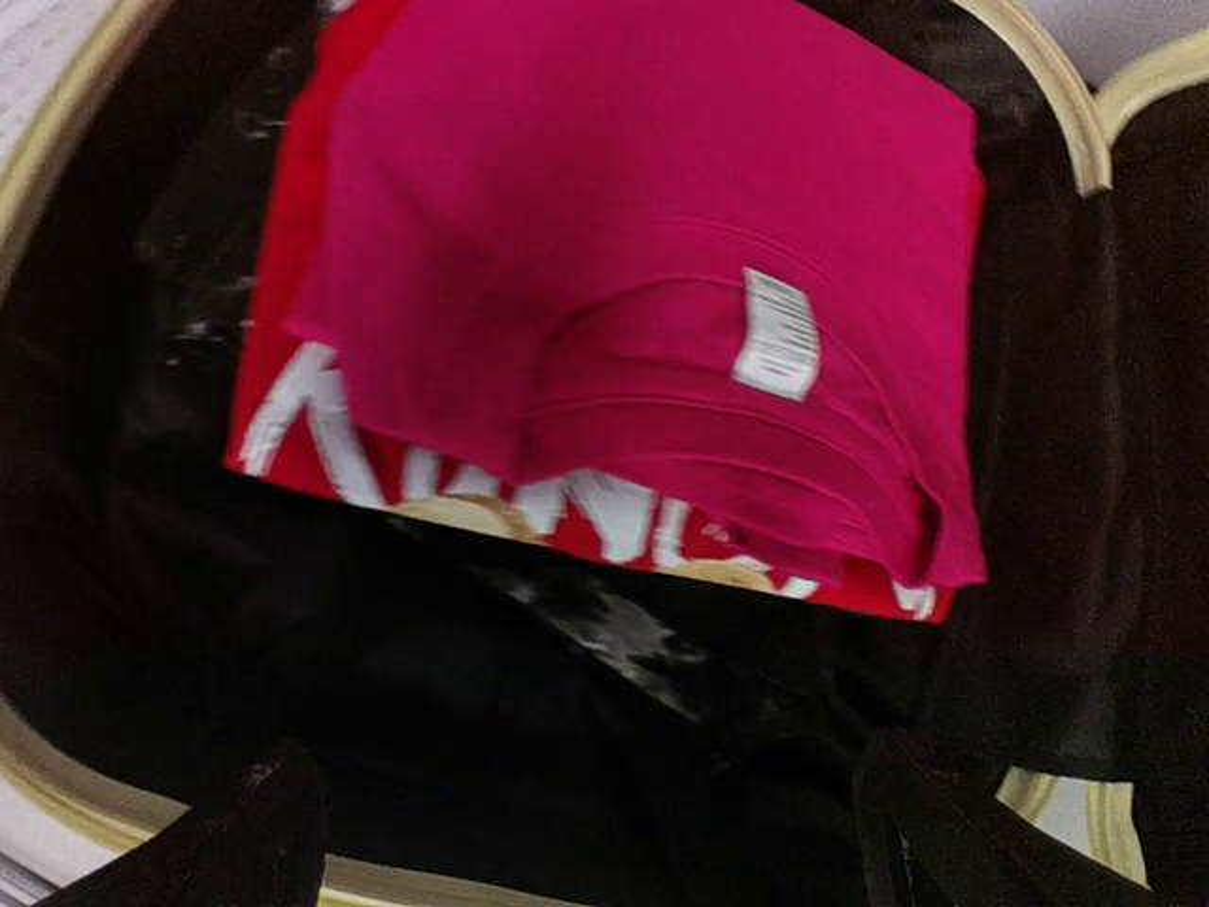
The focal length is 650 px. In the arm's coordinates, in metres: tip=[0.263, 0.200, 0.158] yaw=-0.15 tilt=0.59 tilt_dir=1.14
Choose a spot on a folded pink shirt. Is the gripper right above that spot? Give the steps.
Folded pink shirt: at (624, 248)
Where the gripper would land: (528, 646)
Error right in the picture ≈ 0.025 m
Error up in the picture ≈ 0.122 m
Picture right, in the arm's axes = (cos(yaw), sin(yaw)) = (cos(-0.15), sin(-0.15)) = (0.989, -0.149)
Picture up, in the arm's axes = (-sin(yaw), cos(yaw)) = (0.149, 0.989)
Move = error right × picture right + error up × picture up = 0.025 × (0.989, -0.149) + 0.122 × (0.149, 0.989) = (0.043, 0.117) m
Target = tip + move = (0.263, 0.200) + (0.043, 0.117) = (0.306, 0.317) m
Distance to move = √(0.043² + 0.117²) = 0.125 m
Lined up (within 0.02 m)? 0.125 ≥ 0.02, so no
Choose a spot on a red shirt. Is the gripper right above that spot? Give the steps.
Red shirt: at (267, 405)
Where the gripper would land: (528, 646)
Error right in the picture ≈ -0.076 m
Error up in the picture ≈ 0.073 m
Picture right, in the arm's axes = (cos(yaw), sin(yaw)) = (cos(-0.15), sin(-0.15)) = (0.989, -0.149)
Picture up, in the arm's axes = (-sin(yaw), cos(yaw)) = (0.149, 0.989)
Move = error right × picture right + error up × picture up = -0.076 × (0.989, -0.149) + 0.073 × (0.149, 0.989) = (-0.064, 0.084) m
Target = tip + move = (0.263, 0.200) + (-0.064, 0.084) = (0.199, 0.284) m
Distance to move = √((-0.064)² + 0.084²) = 0.106 m
Lined up (within 0.02 m)? 0.106 ≥ 0.02, so no
